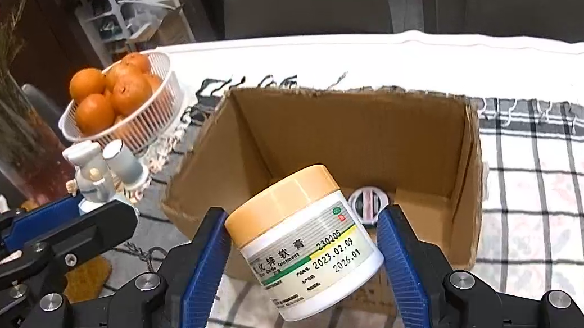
Question: If this image were projected onto a see-through screen, is the cardboard box at 411,145 on the left or right for viewers on the projector's side?
A: left B: right
Answer: B

Question: Which way should the camera pan to bring the cardboard box at 411,145 to the centre of the view, right or left?
A: right B: left
Answer: A

